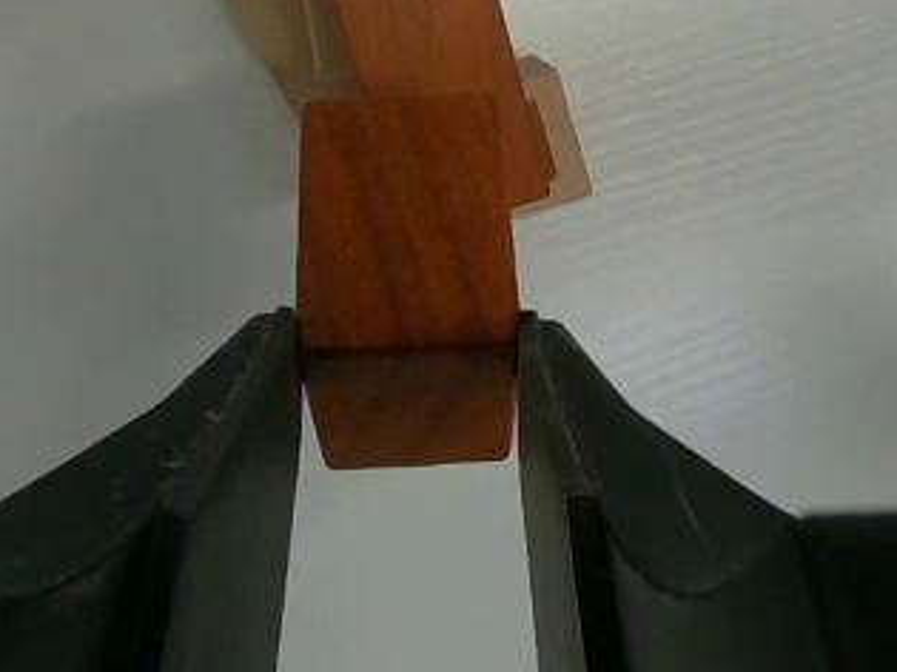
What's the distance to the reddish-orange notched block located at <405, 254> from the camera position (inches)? Approximately 5.9 inches.
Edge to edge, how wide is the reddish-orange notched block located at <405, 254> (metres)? Around 0.028 metres, I'd say.
